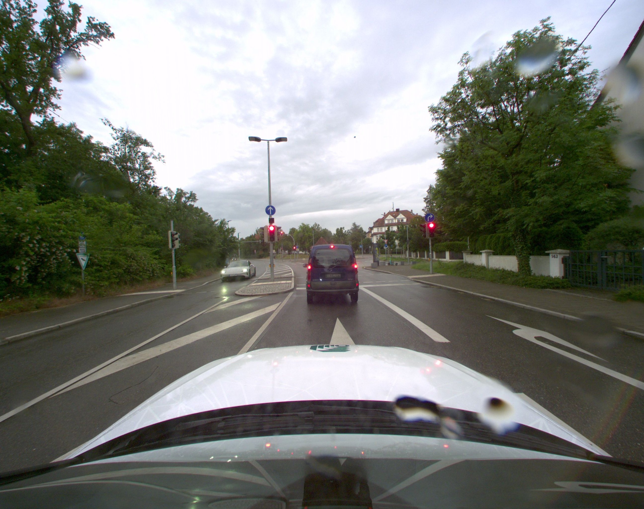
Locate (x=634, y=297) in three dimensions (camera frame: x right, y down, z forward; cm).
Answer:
(738, 104, 577)

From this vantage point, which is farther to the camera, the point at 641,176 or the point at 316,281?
the point at 641,176

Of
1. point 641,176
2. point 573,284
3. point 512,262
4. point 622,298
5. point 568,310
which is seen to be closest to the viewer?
point 568,310

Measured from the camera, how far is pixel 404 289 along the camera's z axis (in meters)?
9.84

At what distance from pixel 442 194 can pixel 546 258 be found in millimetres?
7914

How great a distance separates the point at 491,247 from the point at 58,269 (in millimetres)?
19532

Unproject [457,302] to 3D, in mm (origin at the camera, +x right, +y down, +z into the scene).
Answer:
(3902, 1452, 7172)

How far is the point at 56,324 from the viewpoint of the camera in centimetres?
620

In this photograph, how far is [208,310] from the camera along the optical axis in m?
7.23

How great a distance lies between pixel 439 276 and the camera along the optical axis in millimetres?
13245

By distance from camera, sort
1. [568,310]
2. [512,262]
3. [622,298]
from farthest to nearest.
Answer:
[512,262]
[622,298]
[568,310]

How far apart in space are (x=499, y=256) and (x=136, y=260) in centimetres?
1990

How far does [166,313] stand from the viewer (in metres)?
7.00

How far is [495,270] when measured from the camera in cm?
1143

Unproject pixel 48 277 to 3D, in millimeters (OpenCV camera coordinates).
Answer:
(-11206, 959, 9717)

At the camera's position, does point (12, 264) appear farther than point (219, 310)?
Yes

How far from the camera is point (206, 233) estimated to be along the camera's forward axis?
24.3 meters

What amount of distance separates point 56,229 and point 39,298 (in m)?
2.62

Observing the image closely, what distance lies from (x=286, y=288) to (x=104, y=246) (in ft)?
35.8

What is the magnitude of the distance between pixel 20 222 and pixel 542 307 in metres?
16.5

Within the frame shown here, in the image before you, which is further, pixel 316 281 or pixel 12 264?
pixel 12 264

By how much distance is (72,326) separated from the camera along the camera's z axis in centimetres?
628

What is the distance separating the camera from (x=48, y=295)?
9.83 m
